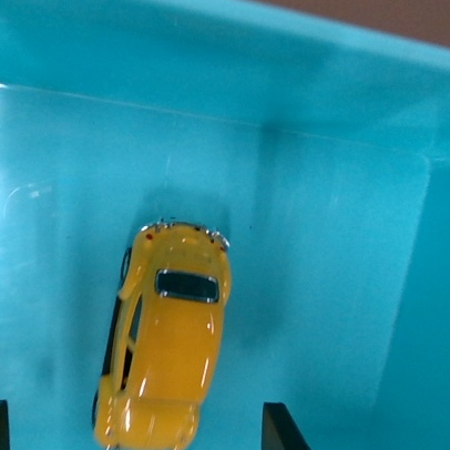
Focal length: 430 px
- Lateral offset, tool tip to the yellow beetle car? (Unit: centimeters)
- right by 1.0 centimetres
